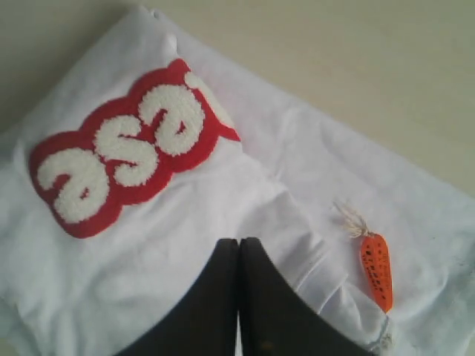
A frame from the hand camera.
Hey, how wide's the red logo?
Approx. 75 millimetres
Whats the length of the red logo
Approx. 136 millimetres
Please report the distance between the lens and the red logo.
Approx. 258 millimetres
